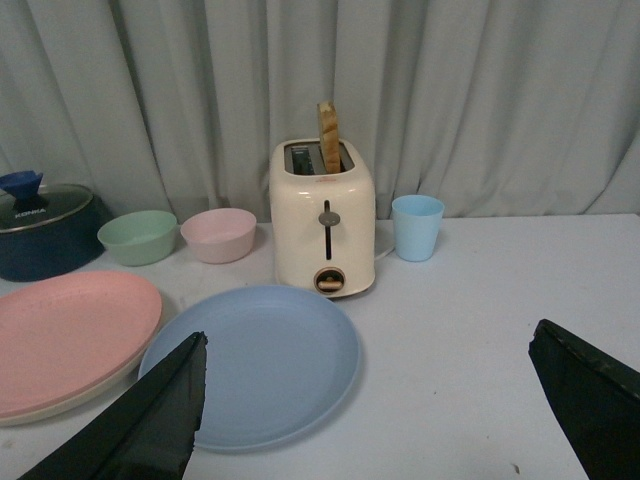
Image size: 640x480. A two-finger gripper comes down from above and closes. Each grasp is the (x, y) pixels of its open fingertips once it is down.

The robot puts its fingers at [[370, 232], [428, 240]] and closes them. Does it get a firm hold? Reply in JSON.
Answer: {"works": false, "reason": "slips"}

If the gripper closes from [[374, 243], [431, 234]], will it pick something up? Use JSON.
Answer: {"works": false, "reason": "finger_hits_object"}

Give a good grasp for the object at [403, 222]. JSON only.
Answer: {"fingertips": [[386, 226], [444, 235]]}

